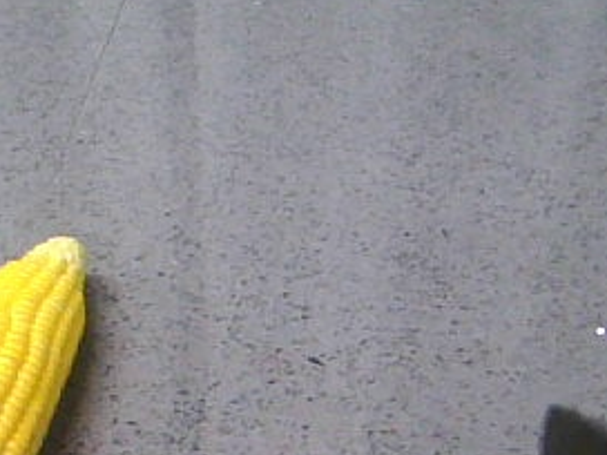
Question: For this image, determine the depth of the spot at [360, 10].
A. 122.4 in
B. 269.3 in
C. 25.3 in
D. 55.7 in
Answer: C. 25.3 in

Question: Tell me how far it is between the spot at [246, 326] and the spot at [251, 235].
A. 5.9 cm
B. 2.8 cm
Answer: A. 5.9 cm

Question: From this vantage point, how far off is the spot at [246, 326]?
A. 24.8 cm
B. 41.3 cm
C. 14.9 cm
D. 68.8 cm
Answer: B. 41.3 cm

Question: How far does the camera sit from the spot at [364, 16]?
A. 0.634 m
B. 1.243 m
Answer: A. 0.634 m

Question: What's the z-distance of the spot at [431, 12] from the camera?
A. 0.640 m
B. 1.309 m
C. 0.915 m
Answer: A. 0.640 m

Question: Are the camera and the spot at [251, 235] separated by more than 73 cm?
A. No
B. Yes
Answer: A. No

